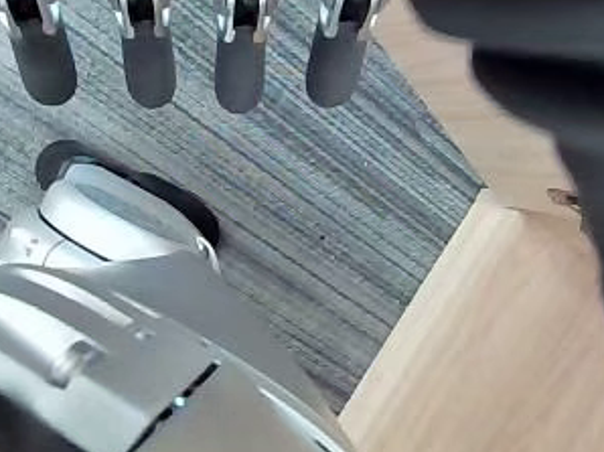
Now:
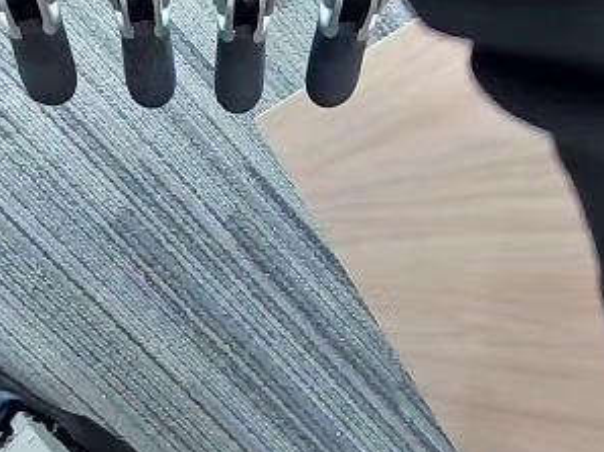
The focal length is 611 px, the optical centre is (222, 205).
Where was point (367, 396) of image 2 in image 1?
[391, 129]
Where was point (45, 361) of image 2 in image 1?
[110, 134]
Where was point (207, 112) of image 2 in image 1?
out of view
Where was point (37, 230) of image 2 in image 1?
[80, 23]
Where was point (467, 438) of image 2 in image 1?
[475, 149]
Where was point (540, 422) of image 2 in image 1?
hidden
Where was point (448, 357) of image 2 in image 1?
[452, 79]
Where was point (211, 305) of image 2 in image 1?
hidden
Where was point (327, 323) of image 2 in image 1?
hidden
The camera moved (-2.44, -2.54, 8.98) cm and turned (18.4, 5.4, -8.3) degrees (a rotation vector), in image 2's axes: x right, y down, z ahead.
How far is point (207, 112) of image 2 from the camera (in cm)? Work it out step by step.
In image 1: out of view, so can't triangulate
Estimated depth ≈ 57.8 cm
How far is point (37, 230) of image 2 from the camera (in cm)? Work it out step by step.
In image 1: (80, 23)
Lens distortion: small
With the camera's turn undone = (80, 23) rotated by (-18.4, -5.4, 8.3) degrees = (39, 200)
Disparity in y = 200 - 230 = -30 px
Pixels from centre = 200 - 205 = -5 px
Depth = (focal length * move down - pixels from centre * move ahead) / disparity = (611 * (-2.54) - (-5) * 8.98) / (-30) = (-1551.94 - (-44.9)) / (-30) = -1507.04 / (-30) = 50.2 cm
